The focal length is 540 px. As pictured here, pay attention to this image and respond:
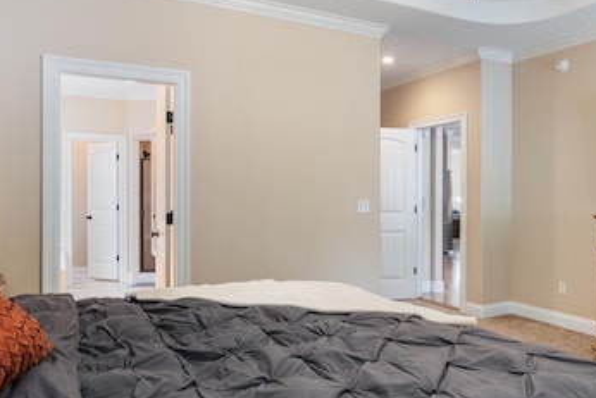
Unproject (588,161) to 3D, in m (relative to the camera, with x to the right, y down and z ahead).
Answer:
(2.48, -0.32, 4.32)

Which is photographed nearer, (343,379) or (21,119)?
(343,379)

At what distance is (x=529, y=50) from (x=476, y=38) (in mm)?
656

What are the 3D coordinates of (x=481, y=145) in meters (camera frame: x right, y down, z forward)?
(1.80, -0.52, 5.07)

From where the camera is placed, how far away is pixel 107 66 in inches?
144

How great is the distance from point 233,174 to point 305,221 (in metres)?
0.67

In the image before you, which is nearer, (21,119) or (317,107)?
(21,119)

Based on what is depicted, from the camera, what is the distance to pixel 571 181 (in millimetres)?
4491

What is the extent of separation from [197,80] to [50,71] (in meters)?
0.88

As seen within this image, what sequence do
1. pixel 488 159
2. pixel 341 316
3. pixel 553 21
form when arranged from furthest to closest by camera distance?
pixel 488 159
pixel 553 21
pixel 341 316

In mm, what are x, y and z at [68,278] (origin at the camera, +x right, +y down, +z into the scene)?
(-3092, 1083, 7910)

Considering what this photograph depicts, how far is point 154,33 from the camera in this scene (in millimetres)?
3768

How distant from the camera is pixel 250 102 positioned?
159 inches

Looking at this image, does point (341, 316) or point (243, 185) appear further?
point (243, 185)

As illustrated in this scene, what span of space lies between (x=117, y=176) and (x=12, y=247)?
4.42 metres

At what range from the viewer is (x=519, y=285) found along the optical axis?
5.06m

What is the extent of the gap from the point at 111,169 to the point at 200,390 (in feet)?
22.8

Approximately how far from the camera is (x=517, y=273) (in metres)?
5.09

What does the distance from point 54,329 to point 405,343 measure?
109 cm

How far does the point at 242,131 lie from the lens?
13.2ft

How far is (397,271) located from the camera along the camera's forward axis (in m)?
6.12

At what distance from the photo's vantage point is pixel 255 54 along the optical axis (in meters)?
4.06

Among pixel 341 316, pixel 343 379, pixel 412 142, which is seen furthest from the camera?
pixel 412 142
